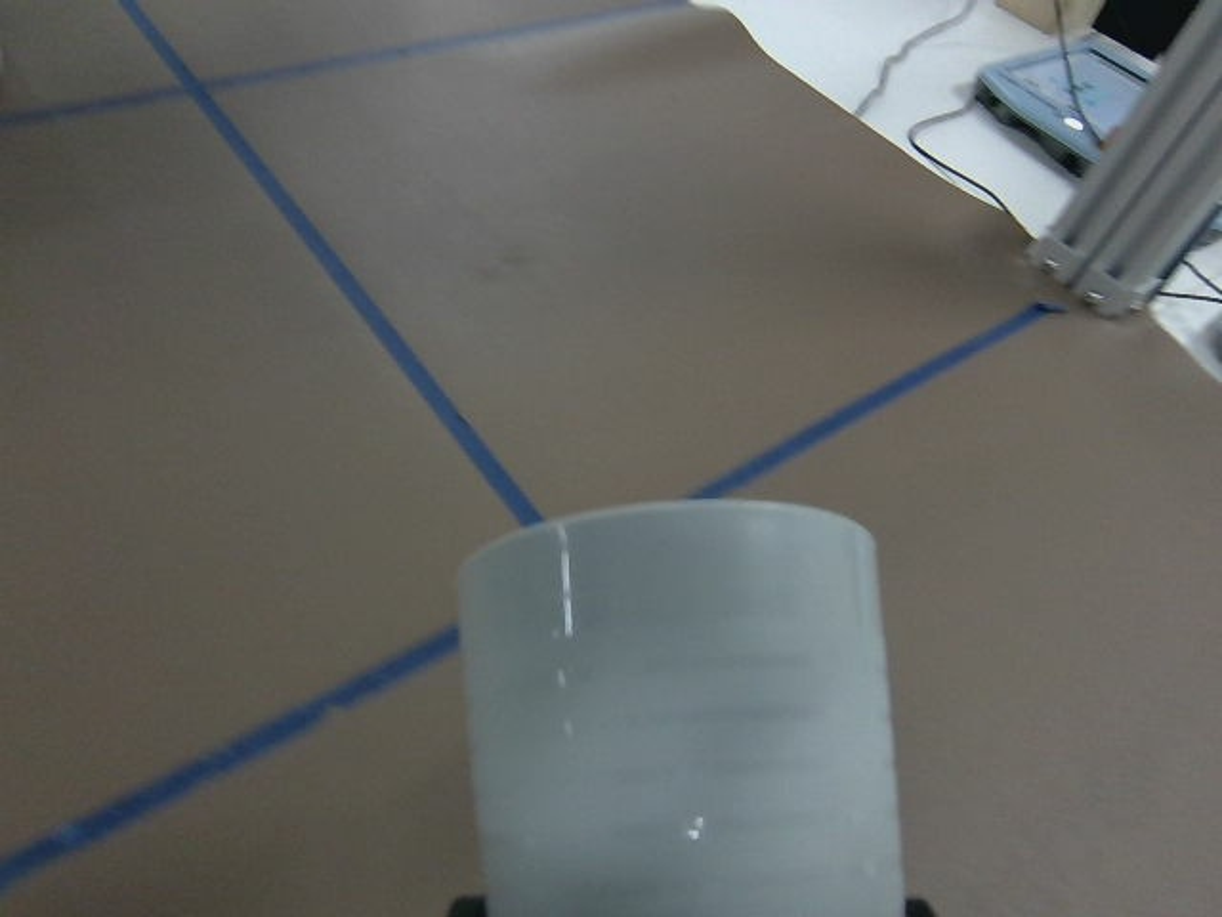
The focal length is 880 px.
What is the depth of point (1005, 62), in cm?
86.5
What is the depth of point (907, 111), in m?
0.835
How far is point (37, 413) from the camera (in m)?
0.333
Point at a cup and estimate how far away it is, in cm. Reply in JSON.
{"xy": [676, 660], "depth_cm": 10.8}
